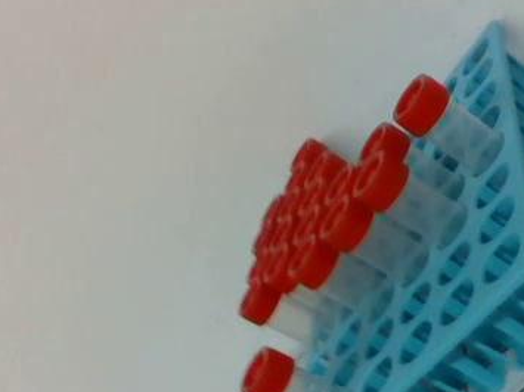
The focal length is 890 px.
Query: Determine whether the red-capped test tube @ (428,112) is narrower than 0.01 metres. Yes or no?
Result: no
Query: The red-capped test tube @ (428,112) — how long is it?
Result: 0.058 metres
